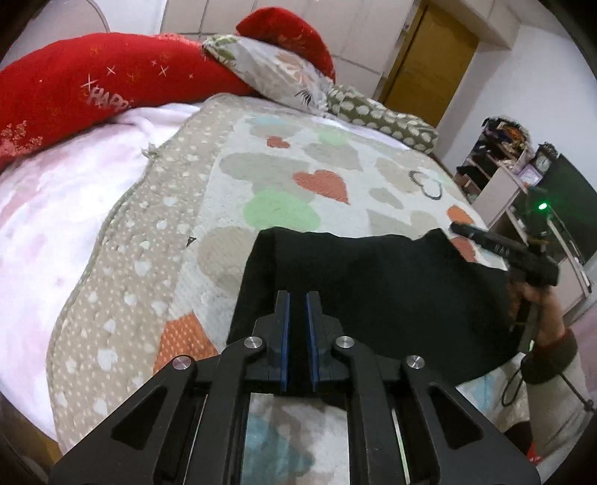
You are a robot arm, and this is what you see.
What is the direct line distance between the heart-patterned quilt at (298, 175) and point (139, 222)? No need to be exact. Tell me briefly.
Straight-line distance, the heart-patterned quilt at (298, 175) to point (139, 222): 24 cm.

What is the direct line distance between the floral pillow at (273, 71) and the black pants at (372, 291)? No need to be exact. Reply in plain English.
Straight-line distance, the floral pillow at (273, 71) to the black pants at (372, 291): 60 cm.

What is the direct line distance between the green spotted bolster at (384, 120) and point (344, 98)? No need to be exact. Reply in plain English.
Straight-line distance, the green spotted bolster at (384, 120) to point (344, 98): 15 cm.

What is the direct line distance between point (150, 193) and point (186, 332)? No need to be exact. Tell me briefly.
Straight-line distance, point (150, 193) to point (186, 332): 18 cm.

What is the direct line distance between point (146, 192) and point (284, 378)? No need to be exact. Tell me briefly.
Straight-line distance, point (146, 192) to point (284, 378): 26 cm.

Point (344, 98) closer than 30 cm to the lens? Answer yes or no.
no

